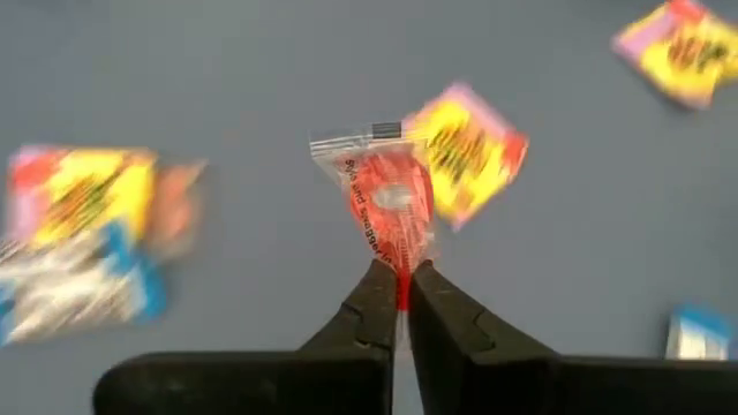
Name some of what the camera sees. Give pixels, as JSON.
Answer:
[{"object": "small red candy", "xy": [391, 202]}]

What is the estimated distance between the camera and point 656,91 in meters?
0.272

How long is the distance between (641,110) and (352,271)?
0.237 meters

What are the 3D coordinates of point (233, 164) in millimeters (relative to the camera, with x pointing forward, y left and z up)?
(249, 92, 30)

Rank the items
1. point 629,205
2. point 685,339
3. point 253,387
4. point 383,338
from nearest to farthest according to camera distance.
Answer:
point 253,387, point 383,338, point 685,339, point 629,205

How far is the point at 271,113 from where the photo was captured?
0.262 m

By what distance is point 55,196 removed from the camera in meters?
0.232

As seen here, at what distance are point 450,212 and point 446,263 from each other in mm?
32

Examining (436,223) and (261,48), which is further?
(261,48)

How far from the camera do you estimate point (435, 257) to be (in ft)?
0.751

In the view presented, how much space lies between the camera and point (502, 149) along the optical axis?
0.250 meters

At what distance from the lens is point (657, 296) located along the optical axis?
8.71 inches

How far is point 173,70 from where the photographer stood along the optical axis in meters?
0.274

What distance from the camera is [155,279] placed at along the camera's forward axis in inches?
8.74

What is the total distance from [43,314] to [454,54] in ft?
1.035

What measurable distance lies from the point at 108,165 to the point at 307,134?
129 mm

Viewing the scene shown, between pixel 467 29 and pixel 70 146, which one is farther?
pixel 467 29

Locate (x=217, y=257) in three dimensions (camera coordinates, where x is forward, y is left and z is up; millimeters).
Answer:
(227, 94, -29)
